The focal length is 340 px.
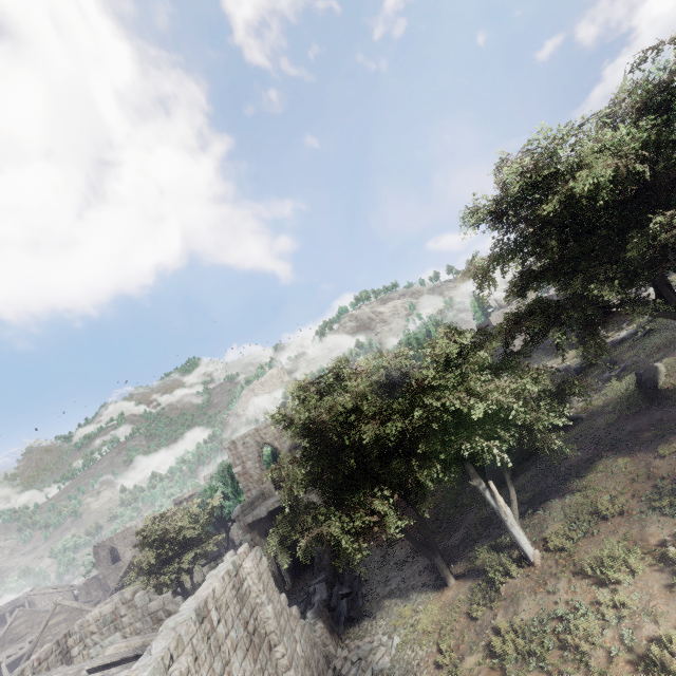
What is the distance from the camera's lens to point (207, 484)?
37.2m

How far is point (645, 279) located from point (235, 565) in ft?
52.9

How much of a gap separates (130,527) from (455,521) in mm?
61296

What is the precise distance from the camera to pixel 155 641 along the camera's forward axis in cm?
702

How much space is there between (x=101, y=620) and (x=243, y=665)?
35.9ft

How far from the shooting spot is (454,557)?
15562 mm

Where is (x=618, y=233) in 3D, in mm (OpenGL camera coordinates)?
(9185, 3408, -11070)

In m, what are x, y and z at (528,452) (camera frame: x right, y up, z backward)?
(11.10, -6.68, -19.69)

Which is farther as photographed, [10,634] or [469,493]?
[10,634]

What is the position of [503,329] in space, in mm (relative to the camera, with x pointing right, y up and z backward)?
(7489, 407, -15312)

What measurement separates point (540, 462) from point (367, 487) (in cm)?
1083

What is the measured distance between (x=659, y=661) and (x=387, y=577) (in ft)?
43.3

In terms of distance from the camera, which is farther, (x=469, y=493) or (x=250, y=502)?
(x=250, y=502)

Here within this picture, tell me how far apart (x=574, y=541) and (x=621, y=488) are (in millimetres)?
2725

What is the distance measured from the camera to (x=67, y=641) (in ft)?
47.8

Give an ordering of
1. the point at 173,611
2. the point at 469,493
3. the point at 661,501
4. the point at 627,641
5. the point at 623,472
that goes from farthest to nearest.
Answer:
the point at 469,493
the point at 173,611
the point at 623,472
the point at 661,501
the point at 627,641

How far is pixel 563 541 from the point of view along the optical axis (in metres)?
11.0

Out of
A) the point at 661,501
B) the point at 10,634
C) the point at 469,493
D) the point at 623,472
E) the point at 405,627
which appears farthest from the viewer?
the point at 10,634

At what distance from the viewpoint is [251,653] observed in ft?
30.9

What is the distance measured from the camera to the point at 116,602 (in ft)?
49.9

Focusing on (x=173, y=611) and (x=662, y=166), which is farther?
(x=173, y=611)

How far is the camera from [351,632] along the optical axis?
50.9 ft

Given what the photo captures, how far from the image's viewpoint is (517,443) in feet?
38.1
